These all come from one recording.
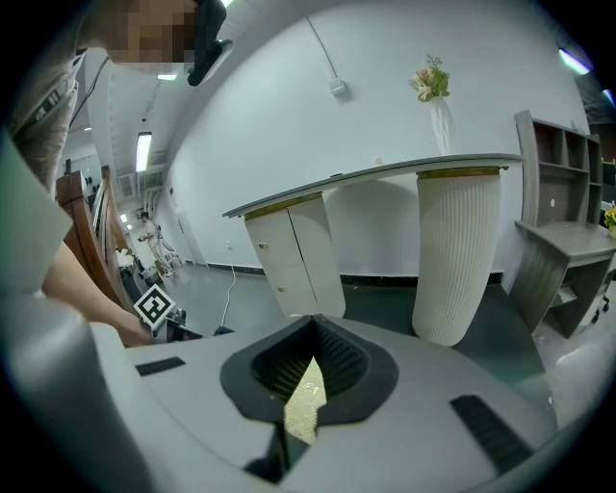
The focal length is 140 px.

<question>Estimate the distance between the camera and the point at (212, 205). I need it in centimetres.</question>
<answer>Around 168.3 cm</answer>
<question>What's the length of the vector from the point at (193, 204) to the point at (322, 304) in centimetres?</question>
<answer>Around 252.8 cm</answer>
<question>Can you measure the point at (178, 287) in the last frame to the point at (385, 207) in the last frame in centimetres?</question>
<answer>Around 326.7 cm</answer>
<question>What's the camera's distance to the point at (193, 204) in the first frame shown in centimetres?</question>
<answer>Around 196.6 cm</answer>
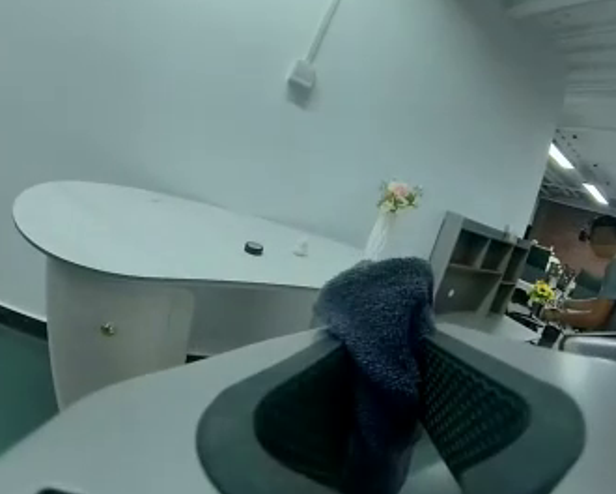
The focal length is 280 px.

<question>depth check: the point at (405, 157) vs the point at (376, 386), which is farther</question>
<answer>The point at (405, 157)</answer>
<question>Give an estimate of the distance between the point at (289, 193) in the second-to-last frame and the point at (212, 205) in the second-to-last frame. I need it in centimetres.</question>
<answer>Around 181.1 cm</answer>
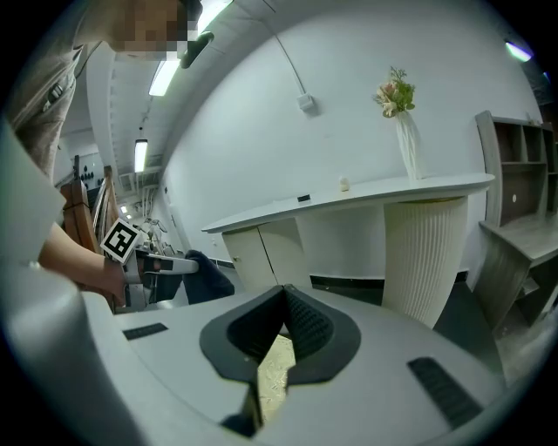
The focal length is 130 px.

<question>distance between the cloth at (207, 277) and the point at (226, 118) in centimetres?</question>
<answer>Around 146.3 cm</answer>
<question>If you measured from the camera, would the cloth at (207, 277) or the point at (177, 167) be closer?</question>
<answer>The cloth at (207, 277)</answer>
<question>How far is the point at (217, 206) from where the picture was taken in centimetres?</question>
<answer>Around 152.9 cm</answer>
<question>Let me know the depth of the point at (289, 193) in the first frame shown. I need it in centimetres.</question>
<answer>Around 41.2 cm</answer>
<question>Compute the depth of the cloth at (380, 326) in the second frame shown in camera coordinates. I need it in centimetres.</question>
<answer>Around 9.1 cm</answer>
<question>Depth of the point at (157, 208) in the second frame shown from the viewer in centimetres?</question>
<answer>Around 85.7 cm</answer>
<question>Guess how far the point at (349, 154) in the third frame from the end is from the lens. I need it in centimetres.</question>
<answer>Around 77.2 cm</answer>
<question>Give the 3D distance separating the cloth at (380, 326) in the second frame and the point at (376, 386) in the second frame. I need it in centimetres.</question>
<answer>Around 2.1 cm</answer>
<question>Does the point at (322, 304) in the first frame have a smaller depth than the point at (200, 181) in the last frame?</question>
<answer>Yep</answer>
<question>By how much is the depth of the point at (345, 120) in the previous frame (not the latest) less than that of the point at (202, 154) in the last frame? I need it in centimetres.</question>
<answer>30.6 cm</answer>
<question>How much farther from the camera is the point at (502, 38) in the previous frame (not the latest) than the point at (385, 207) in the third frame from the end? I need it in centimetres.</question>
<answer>36.4 cm</answer>
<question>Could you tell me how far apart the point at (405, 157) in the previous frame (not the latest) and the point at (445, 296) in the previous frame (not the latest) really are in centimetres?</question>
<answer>Around 98.7 cm</answer>
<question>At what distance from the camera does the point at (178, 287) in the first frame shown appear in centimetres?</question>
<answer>Around 207.6 cm</answer>
